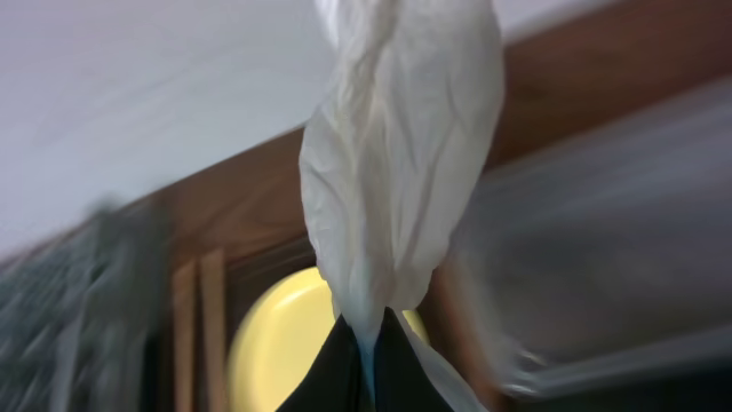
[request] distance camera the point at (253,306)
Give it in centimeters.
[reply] 38.6 cm
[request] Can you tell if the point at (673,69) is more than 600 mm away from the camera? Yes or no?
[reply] no
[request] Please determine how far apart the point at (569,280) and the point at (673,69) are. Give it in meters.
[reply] 0.225 m
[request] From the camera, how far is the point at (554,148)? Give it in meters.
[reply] 0.347 m
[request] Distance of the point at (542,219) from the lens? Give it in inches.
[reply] 12.7 in
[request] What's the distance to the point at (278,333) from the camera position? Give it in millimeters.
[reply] 358 mm
